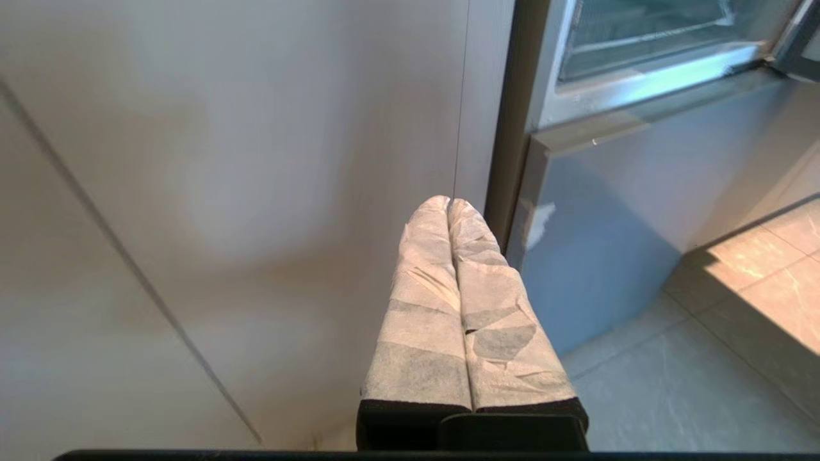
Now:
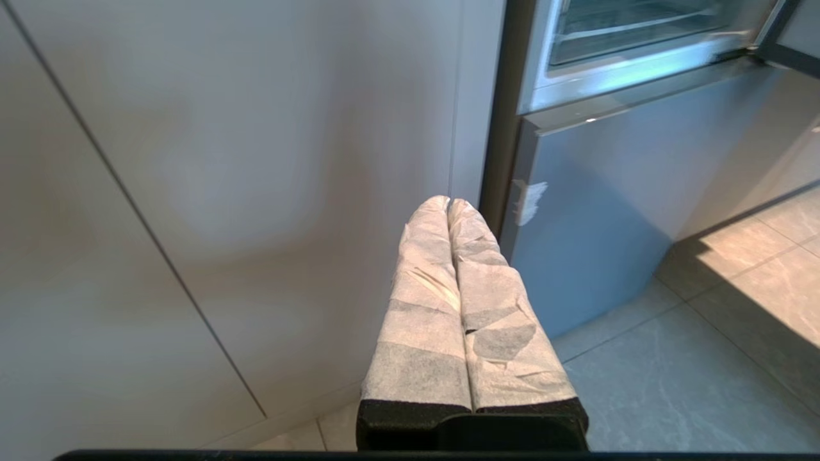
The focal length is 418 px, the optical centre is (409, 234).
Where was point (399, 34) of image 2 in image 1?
[400, 51]
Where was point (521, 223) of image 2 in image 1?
[528, 245]
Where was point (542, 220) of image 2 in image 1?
[550, 241]
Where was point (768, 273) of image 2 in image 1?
[778, 286]
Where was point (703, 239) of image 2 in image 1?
[711, 250]
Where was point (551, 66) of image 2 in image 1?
[561, 81]
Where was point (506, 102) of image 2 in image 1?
[512, 121]
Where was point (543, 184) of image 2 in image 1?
[551, 205]
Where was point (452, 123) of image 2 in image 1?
[456, 142]
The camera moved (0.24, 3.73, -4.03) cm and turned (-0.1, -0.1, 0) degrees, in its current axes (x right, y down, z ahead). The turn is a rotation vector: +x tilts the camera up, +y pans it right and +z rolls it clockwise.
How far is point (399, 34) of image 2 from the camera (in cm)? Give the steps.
Same point in image 1: (400, 51)
Lens distortion: small
Corrected for the turn = (400, 51) rotated by (0.1, 0.1, 0) degrees = (401, 50)
Shift in y = 50 - 34 = 16 px
Pixels from centre = 50 - 234 = -184 px
Depth = (focal length * move down - pixels from centre * move ahead) / shift = (418 * 3.73 - (-184) * (-4.03)) / 16 = (1559.14 - 741.52) / 16 = 817.62 / 16 = 51.1 cm
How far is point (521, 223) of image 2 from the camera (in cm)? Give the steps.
Same point in image 1: (528, 245)
Lens distortion: small
Corrected for the turn = (528, 245) rotated by (0.1, 0.1, 0) degrees = (529, 244)
Shift in y = 244 - 223 = 21 px
Pixels from centre = 244 - 234 = 10 px
Depth = (focal length * move down - pixels from centre * move ahead) / shift = (418 * 3.73 - 10 * (-4.03)) / 21 = (1559.14 - (-40.3)) / 21 = 1599.44 / 21 = 76.2 cm
